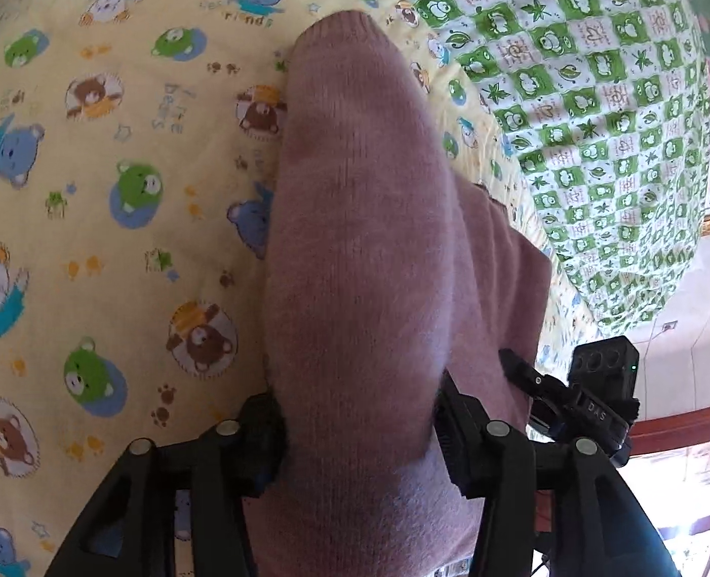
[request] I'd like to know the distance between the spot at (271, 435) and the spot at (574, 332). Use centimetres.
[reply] 68.3 cm.
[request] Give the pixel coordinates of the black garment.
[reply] Not visible.
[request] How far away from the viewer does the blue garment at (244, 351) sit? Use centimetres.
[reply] Not visible.
